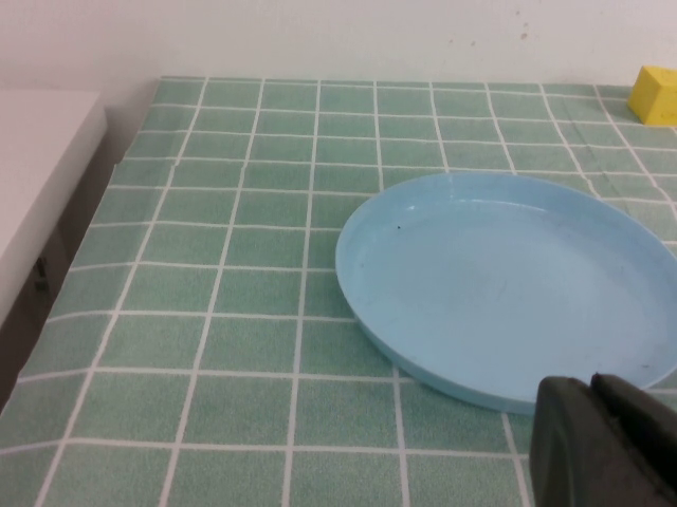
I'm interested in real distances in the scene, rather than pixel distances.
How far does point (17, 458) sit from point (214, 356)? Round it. ~10 centimeters
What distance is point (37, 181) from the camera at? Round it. ~47 centimeters
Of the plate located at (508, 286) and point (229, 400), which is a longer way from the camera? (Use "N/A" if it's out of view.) the plate located at (508, 286)
